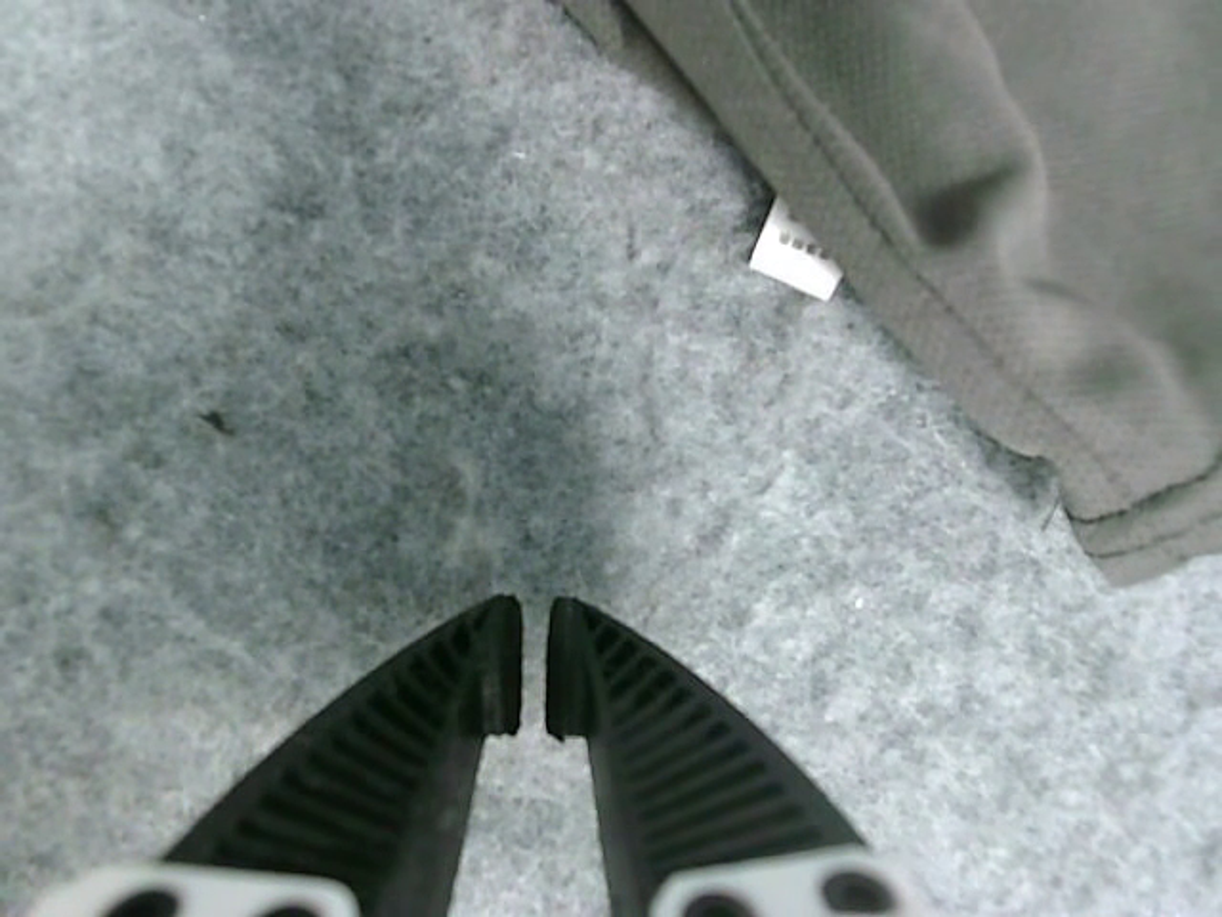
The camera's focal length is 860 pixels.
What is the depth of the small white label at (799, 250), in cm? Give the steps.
Physical size ≈ 1.4 cm
Edges: (760, 232), (840, 269)
Size in pixels = √((840 − 760)² + (269 − 232)²) = 88 px
Distance = focal length × physical size ÷ size in pixels = 860 × 1.4 ÷ 88 = 13.7 cm
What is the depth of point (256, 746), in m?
0.125
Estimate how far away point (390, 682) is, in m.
0.098
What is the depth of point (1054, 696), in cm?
13.9
